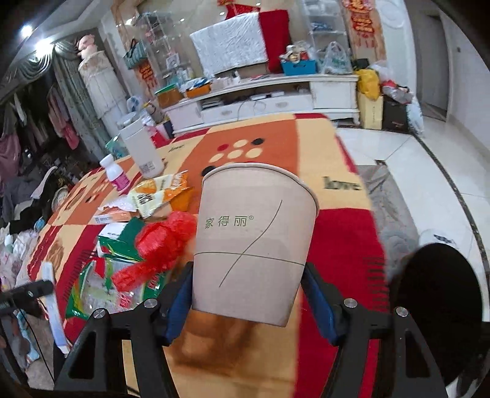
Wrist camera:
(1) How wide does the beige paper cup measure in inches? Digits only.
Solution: 2.5
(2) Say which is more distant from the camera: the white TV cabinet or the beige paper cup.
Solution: white TV cabinet
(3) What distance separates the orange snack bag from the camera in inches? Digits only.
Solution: 10.0
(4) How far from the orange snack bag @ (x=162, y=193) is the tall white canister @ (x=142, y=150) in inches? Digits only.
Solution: 8.3
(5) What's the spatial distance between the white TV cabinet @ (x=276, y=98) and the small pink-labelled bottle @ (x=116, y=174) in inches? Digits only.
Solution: 58.7
